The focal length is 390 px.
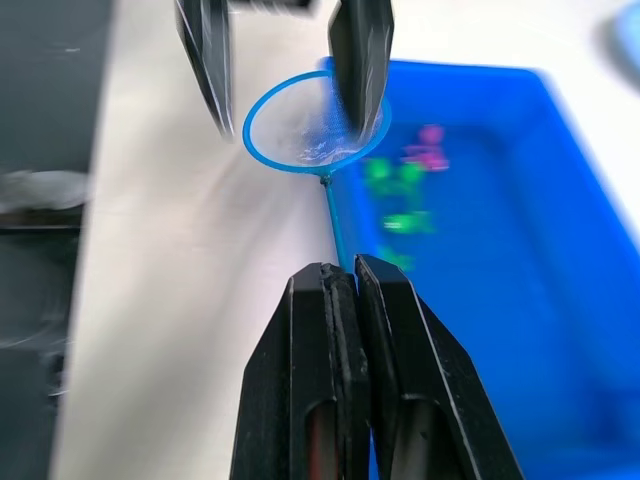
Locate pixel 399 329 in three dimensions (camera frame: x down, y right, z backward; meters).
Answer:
(0.015, 0.013, -0.065)

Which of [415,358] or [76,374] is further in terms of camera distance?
[76,374]

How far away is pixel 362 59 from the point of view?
136 mm

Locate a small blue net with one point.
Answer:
(312, 136)

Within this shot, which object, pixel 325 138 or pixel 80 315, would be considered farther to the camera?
pixel 80 315

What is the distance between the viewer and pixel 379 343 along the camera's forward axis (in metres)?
0.065

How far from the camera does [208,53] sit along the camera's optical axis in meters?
0.135

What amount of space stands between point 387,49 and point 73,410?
10.32 inches

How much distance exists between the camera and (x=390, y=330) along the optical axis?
2.54 inches

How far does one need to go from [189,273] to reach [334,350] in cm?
24.6

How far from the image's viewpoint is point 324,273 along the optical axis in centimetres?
8.2

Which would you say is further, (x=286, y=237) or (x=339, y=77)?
(x=286, y=237)

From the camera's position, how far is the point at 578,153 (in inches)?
11.56

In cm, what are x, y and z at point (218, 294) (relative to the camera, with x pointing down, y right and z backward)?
(4.2, -7.4, -28.6)

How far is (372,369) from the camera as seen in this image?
0.066 m

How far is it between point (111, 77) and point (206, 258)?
0.662ft

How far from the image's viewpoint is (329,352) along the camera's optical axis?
0.061m
